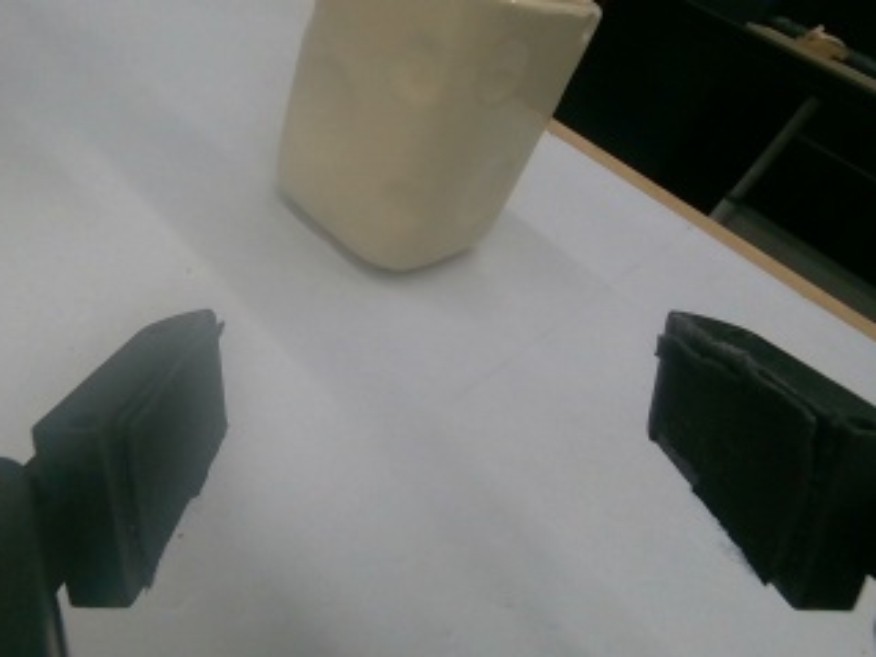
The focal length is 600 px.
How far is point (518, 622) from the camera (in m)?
0.151
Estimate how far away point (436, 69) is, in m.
0.182
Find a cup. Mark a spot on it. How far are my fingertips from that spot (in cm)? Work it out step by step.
Where the fingertips would meet: at (437, 373), depth ≈ 11.2 cm
Cup: at (428, 124), depth ≈ 19.2 cm
Forward = object depth − fingertip depth = 19.2 − 11.2 = 8.0 cm
Right of the fingertips ≈ 0.4 cm
Down from the fingertips ≈ -7.5 cm
Straight-line distance = √(forward² + right² + down²) = √(8.0² + 0.4² + (-7.5)²) = 11.0 cm
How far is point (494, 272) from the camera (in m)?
0.271
